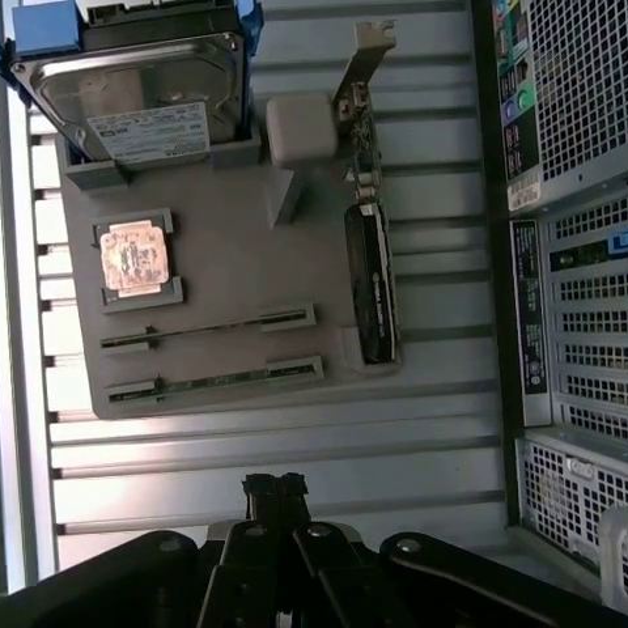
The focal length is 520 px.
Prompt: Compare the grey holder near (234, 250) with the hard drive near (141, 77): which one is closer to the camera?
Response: the hard drive

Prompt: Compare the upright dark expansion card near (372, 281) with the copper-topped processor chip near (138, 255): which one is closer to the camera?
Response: the upright dark expansion card

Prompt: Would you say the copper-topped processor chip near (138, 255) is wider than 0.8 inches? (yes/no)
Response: yes

